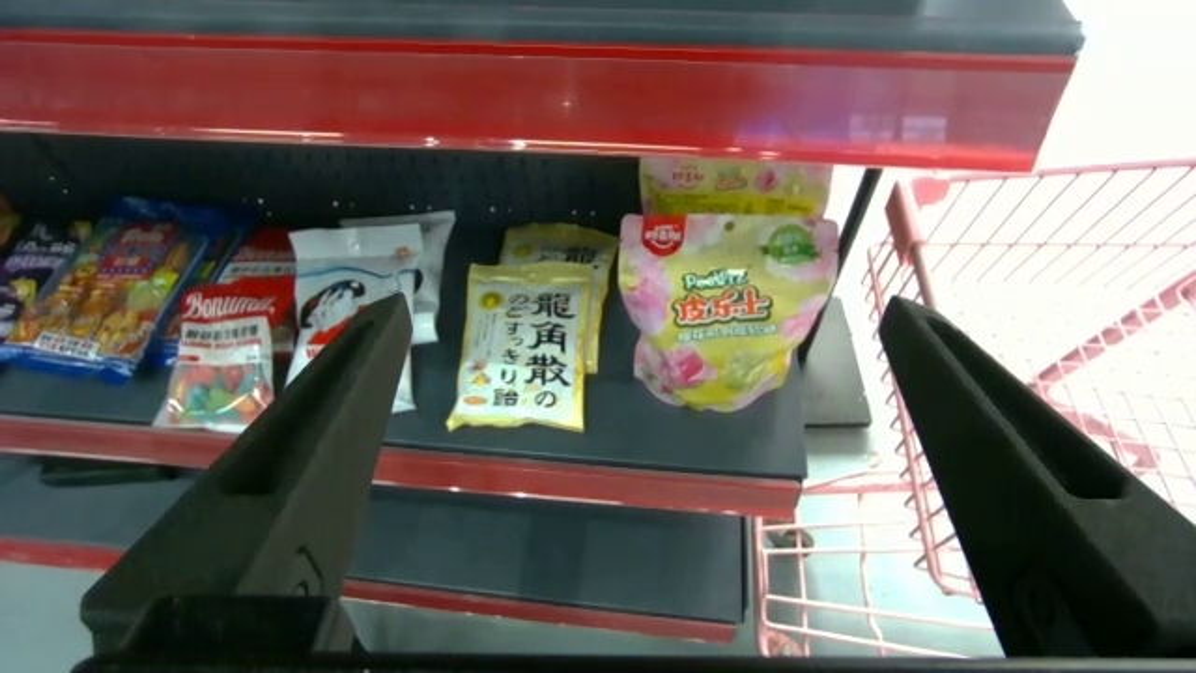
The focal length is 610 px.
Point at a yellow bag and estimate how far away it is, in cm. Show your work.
Position in the image: (520, 376)
Edges: (463, 343), (583, 351)
Apparent span = √((583 − 463)² + (351 − 343)²) = 120 px
Real span ≈ 12.2 cm
Depth = focal length × real span / apparent span = 610 × 12.2 / 120 = 62.0 cm
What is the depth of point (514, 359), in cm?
61.7
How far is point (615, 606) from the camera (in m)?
0.892
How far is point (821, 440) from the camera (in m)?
1.101
